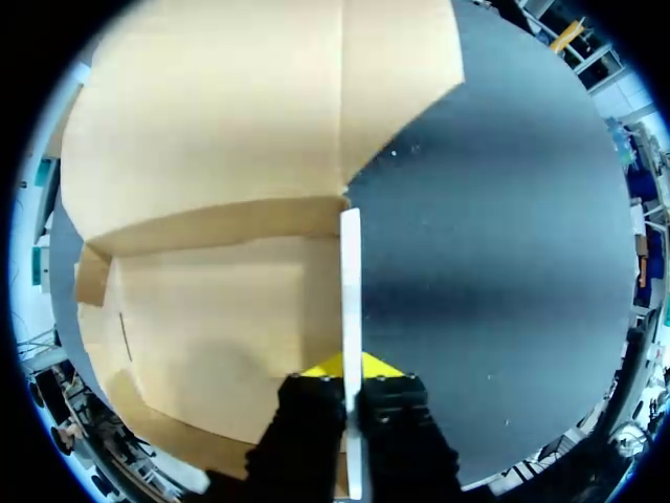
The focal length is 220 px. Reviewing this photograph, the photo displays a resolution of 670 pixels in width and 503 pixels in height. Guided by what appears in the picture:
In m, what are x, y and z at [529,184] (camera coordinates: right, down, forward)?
(0.127, -0.059, 0.108)

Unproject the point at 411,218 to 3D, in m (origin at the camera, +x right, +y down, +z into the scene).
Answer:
(0.032, -0.026, 0.108)

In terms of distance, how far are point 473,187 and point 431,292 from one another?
0.07m

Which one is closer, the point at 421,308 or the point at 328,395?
the point at 328,395

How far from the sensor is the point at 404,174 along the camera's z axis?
107mm

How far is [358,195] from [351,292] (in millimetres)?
58

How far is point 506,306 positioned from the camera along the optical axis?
0.358 ft

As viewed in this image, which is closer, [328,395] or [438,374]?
[328,395]

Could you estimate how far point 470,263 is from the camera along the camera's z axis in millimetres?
108

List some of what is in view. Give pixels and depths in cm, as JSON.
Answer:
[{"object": "upright side wall", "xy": [350, 271], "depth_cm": 7.0}]

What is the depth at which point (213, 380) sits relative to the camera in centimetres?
10.6

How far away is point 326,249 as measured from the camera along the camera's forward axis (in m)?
0.11

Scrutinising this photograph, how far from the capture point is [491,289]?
0.357 feet

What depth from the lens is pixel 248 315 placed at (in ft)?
0.35

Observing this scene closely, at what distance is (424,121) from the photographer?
10.7cm

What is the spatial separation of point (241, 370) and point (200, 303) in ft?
0.15

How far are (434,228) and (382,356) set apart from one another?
0.07 meters
